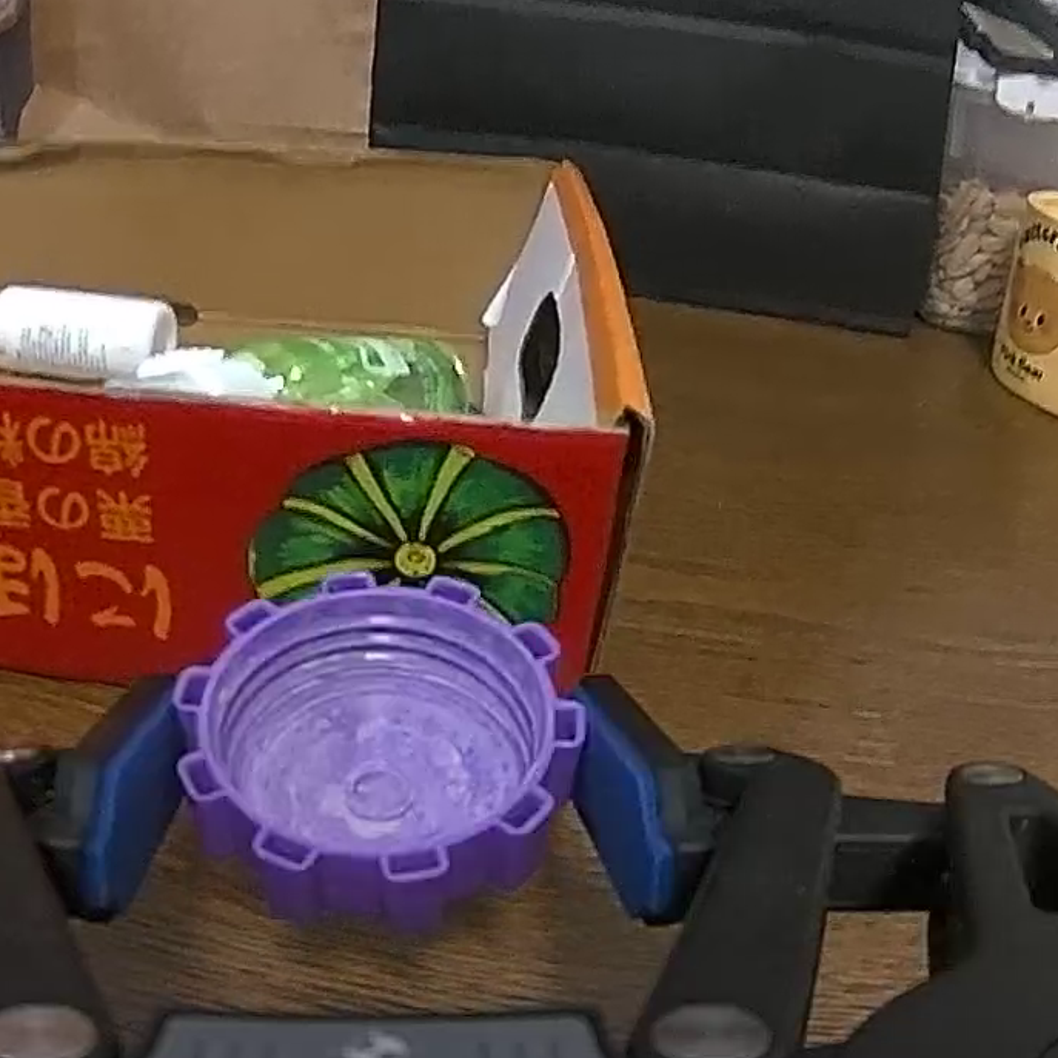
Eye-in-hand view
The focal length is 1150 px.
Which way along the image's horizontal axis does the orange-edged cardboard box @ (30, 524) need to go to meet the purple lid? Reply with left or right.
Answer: Right.
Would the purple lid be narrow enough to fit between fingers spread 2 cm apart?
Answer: Nope.
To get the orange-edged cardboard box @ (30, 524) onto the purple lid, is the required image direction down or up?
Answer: Down.
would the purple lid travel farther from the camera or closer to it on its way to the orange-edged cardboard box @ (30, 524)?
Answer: Farther.
